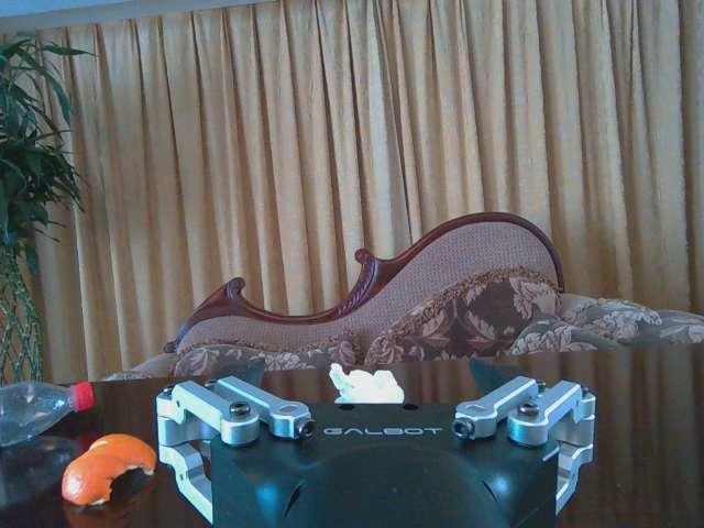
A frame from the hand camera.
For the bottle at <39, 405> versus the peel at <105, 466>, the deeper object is the bottle.
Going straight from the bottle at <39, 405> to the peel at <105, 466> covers 0.2 m.
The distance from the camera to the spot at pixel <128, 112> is 2.4 m.
